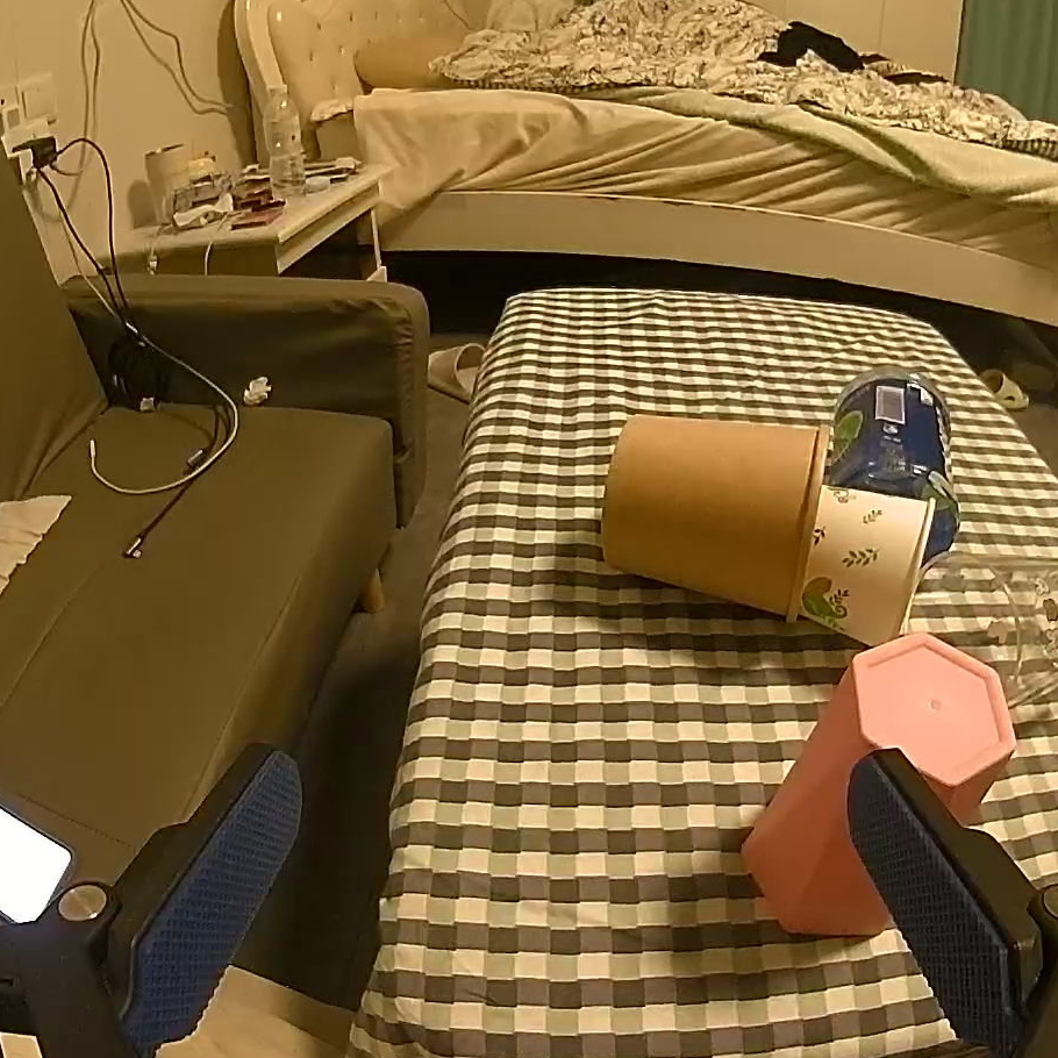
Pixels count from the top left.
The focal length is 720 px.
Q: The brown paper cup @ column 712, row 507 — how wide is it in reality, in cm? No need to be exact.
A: 9
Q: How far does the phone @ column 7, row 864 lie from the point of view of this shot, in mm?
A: 374
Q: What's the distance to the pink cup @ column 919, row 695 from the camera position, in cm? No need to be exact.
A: 18
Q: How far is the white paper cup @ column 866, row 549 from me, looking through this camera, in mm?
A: 273
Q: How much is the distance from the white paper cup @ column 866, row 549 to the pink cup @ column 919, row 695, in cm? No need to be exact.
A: 11
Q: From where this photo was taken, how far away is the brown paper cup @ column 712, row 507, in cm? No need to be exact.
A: 28
